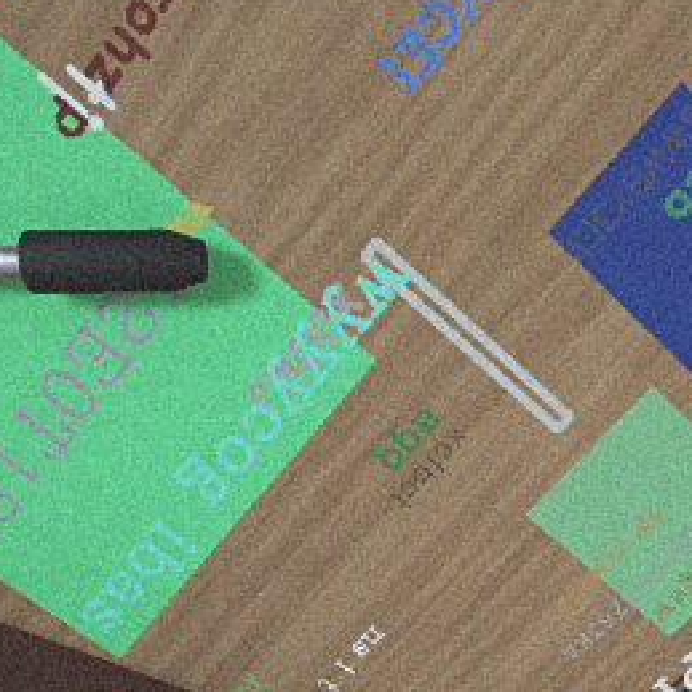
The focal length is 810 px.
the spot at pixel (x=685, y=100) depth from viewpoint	170 millimetres.
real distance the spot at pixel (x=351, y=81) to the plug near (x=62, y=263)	67 millimetres.
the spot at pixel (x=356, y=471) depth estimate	185 millimetres.
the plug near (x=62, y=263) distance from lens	166 millimetres.
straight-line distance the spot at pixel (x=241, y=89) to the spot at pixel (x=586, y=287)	81 millimetres.
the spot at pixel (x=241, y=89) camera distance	172 millimetres.
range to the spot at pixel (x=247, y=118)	173 millimetres.
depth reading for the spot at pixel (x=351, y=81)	171 millimetres.
